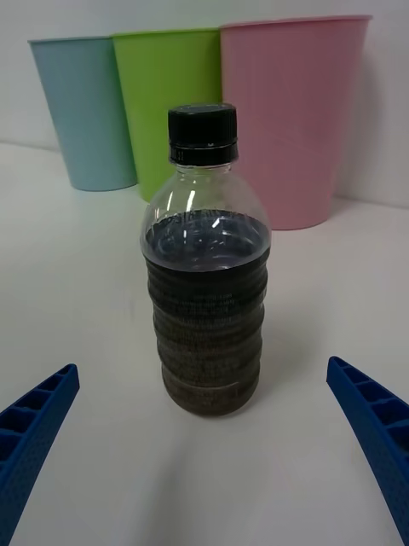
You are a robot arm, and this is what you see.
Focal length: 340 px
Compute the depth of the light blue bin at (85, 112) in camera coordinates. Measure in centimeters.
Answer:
About 51.6 cm
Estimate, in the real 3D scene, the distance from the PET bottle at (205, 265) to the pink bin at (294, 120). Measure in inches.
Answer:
About 11.2 in
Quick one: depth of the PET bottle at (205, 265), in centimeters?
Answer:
About 15.4 cm
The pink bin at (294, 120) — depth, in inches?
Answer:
About 14.3 in
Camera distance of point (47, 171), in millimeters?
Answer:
About 703 mm
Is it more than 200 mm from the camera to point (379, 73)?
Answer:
Yep
